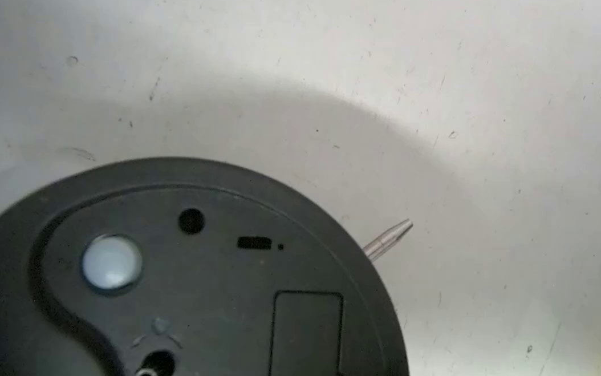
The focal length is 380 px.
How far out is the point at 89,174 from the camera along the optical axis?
102 millimetres

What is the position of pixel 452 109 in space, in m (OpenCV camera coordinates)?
(0.062, -0.029, 0.145)

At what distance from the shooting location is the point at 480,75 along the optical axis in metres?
0.14

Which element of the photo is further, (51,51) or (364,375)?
(51,51)

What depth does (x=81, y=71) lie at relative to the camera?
15.1 cm

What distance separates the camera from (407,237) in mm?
144

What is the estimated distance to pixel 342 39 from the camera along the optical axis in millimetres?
148

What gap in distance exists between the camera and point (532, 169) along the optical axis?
143 millimetres

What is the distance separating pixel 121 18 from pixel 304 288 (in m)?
0.12

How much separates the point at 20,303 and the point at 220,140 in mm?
72

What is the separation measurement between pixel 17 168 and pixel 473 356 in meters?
0.18

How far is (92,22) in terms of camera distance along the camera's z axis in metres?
0.15

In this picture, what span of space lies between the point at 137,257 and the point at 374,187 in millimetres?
83

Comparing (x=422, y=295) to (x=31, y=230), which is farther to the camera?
(x=422, y=295)

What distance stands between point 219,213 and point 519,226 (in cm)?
11.6

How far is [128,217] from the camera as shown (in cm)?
10.2

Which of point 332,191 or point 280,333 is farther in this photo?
point 332,191

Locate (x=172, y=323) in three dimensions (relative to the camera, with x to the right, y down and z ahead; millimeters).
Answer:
(-29, 30, 100)

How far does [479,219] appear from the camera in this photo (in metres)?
0.14

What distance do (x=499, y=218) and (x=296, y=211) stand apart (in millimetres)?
91

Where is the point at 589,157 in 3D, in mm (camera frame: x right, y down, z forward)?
(121, -12, 141)
